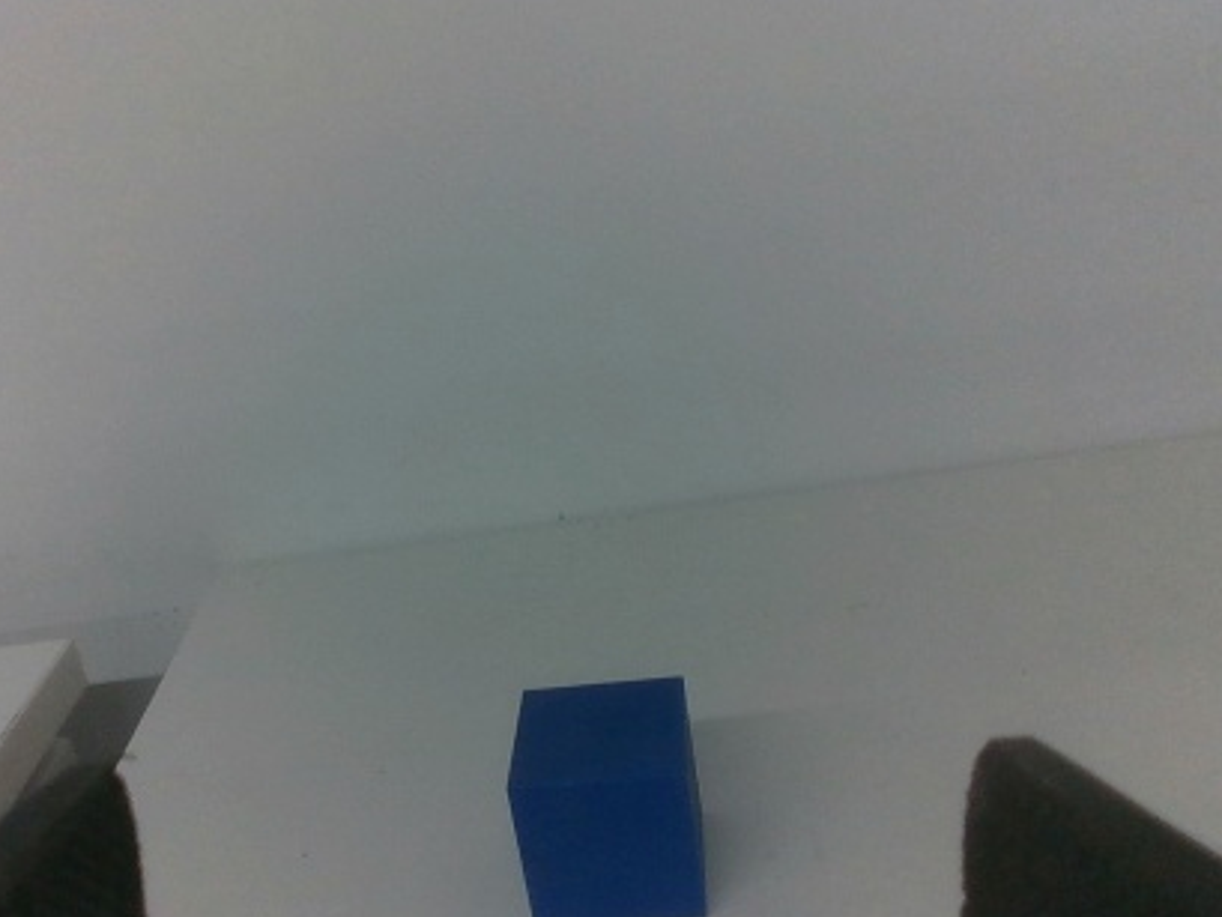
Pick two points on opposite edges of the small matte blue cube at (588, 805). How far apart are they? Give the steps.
Real size ≈ 5.1 cm
Edge pixels: (513, 812), (698, 797)
Apparent size = √((698 - 513)² + (812 - 797)²) = 186 px
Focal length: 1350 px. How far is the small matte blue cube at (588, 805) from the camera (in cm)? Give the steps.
Depth = focal length × real size / apparent size = 1350 × 5.1 / 186 = 37.0 cm
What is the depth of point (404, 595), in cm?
60.9
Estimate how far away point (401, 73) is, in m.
0.561
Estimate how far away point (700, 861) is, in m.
0.381
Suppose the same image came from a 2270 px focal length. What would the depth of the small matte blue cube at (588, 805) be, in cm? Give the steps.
Depth = focal length × real size / apparent size = 2270 × 5.1 / 186 = 62.2 cm
